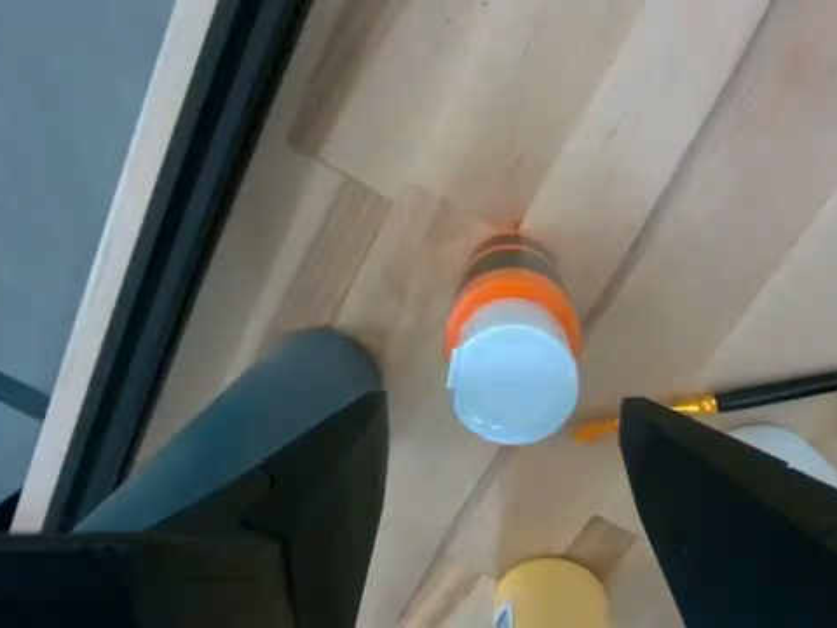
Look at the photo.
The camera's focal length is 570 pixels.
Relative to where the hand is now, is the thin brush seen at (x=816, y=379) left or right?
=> right
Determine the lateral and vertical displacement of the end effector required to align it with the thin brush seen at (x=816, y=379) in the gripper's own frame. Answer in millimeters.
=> Move the gripper 125 mm to the right and 37 mm down.
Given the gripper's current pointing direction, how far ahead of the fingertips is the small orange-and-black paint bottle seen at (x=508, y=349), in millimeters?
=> Still 8 mm.
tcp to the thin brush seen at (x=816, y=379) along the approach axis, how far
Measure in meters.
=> That'd be 0.093 m.
